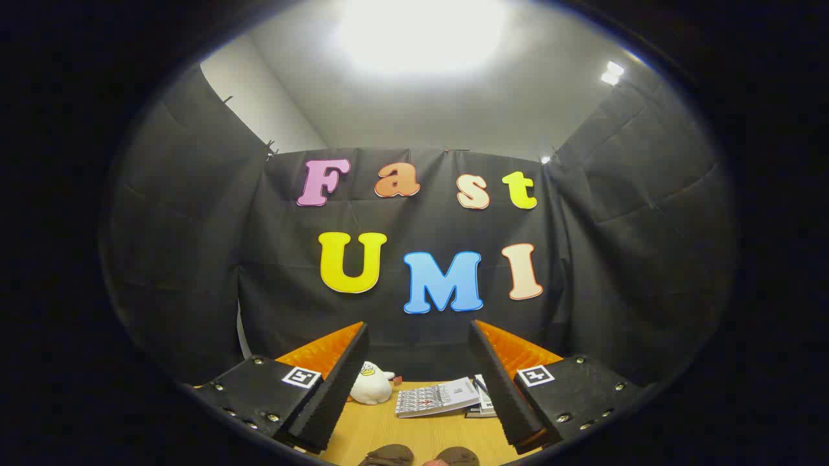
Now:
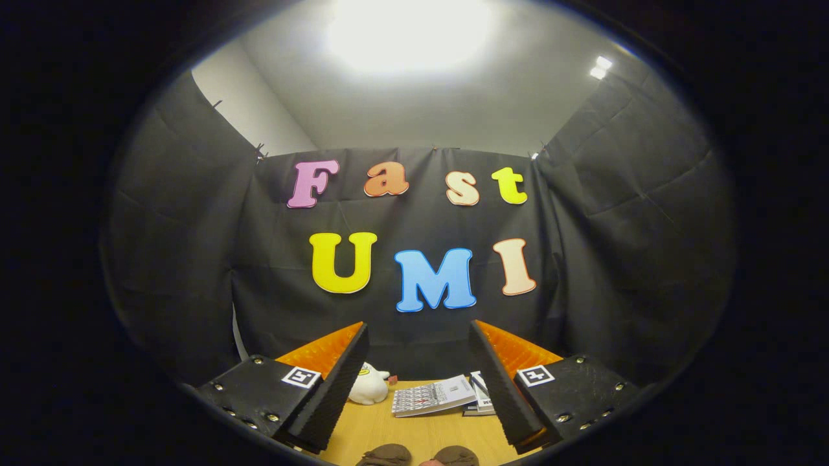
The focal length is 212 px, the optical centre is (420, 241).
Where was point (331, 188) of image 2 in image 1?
[341, 187]
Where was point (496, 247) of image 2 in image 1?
[505, 251]
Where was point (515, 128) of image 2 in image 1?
[526, 132]
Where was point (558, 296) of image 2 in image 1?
[564, 301]
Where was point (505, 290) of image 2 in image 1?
[512, 294]
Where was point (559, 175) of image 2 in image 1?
[570, 180]
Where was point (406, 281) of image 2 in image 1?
[414, 282]
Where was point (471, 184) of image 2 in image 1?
[482, 187]
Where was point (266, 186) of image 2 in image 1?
[276, 183]
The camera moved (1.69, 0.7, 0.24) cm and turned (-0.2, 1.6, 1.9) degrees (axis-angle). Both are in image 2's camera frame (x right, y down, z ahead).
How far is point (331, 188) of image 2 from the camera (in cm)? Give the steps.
Match in image 1: (341, 187)
Lens distortion: too large to triangulate
Estimated depth ≈ 101.5 cm
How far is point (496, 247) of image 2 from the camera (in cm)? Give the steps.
Match in image 1: (505, 251)
Lens distortion: small
Without the rotation = (505, 251) rotated by (0.2, -1.6, -1.9) degrees = (498, 247)
Disparity in x = 498 - 496 = 2 px, too small to triangulate
Estimated depth ≈ 96.0 cm
